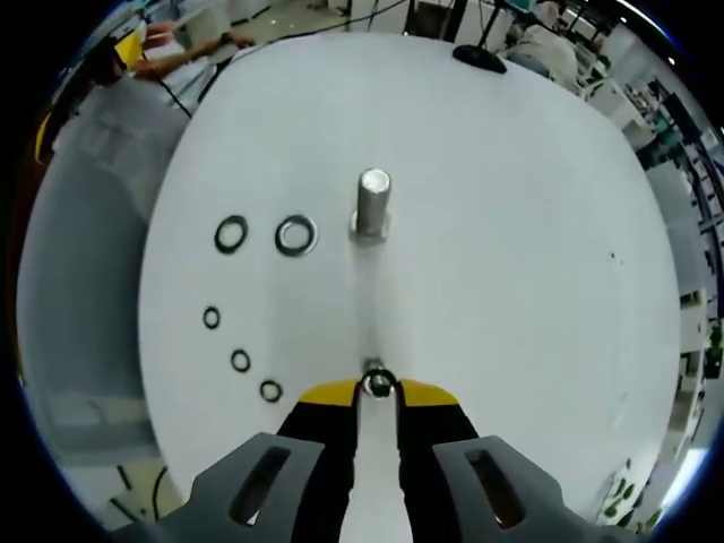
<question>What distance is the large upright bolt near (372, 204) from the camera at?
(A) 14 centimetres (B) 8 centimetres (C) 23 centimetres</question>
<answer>A</answer>
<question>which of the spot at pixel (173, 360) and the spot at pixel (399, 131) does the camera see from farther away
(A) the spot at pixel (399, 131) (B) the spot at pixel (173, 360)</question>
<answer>A</answer>
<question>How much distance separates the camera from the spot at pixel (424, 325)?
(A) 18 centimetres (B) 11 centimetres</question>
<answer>A</answer>
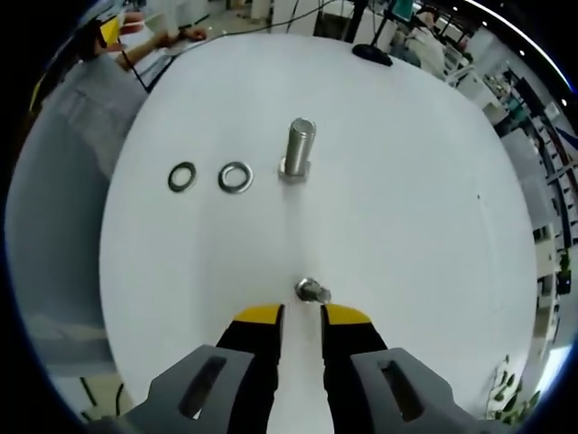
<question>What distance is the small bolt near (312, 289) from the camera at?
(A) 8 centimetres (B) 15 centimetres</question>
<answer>B</answer>
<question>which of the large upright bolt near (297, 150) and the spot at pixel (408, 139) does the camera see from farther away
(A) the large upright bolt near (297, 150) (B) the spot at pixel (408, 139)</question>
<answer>B</answer>
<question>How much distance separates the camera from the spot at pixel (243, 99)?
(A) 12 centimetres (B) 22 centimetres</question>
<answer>B</answer>
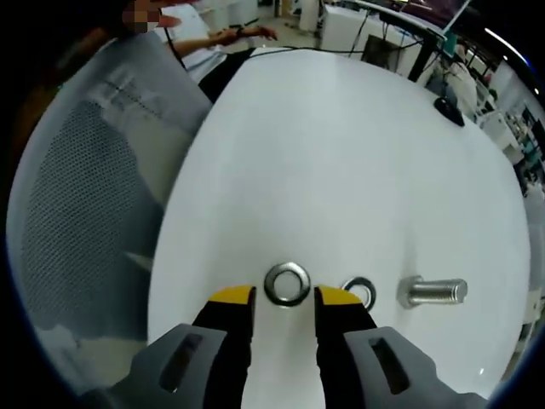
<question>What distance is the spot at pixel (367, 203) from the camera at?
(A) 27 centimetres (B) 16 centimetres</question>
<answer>B</answer>
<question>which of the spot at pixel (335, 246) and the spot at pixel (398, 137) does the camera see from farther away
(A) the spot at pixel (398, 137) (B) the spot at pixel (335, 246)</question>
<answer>A</answer>
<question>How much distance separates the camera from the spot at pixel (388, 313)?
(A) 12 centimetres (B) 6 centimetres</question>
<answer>A</answer>
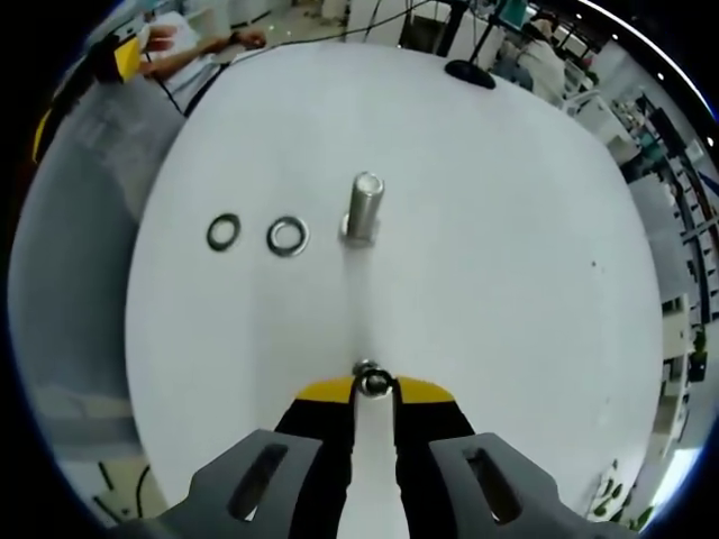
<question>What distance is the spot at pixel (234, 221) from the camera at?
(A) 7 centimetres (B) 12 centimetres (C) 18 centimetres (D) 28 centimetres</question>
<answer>C</answer>
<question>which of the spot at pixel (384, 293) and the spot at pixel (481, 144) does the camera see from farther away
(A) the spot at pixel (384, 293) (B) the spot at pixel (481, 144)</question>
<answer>B</answer>
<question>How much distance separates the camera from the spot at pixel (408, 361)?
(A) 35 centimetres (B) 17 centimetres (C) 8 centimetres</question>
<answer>B</answer>
